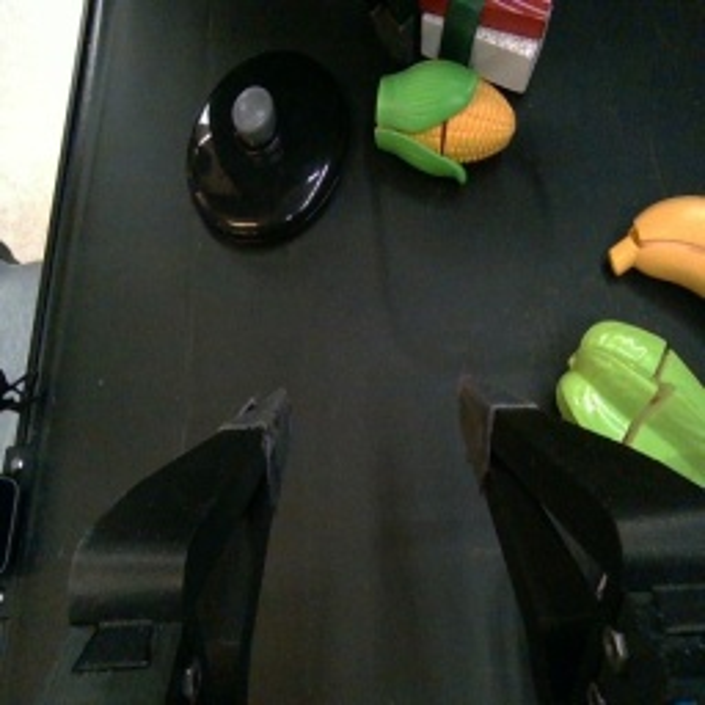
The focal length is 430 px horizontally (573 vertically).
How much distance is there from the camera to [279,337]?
0.857 feet

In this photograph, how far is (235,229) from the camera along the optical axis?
276 mm

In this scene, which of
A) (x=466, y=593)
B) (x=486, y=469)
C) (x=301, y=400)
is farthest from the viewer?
(x=301, y=400)

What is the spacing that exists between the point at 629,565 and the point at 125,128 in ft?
1.220

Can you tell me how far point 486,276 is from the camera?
0.250 metres

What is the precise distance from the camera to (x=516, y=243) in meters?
0.253

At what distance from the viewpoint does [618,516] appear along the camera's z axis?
0.072 metres

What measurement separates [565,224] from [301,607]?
217 millimetres

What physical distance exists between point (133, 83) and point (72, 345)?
16.6 centimetres

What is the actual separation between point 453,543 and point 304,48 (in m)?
0.276

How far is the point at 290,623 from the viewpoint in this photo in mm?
218

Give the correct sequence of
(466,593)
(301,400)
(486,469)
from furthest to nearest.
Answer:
(301,400), (466,593), (486,469)

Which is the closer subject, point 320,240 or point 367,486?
point 367,486

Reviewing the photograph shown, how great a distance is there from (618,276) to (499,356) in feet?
0.243

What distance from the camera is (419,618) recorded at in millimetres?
210

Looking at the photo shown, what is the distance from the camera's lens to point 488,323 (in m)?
0.243

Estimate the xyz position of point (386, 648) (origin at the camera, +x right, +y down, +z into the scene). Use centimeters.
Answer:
(1.6, 10.8, 20.9)

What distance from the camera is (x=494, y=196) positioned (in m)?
0.263

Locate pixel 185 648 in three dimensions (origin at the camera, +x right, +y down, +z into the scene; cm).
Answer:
(-2.8, 3.6, 7.0)

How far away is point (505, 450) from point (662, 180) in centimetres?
21.8

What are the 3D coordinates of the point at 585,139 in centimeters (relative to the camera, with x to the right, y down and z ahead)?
(14.2, -9.7, 26.4)

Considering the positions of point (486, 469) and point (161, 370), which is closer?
point (486, 469)

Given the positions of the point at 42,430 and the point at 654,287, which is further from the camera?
the point at 42,430
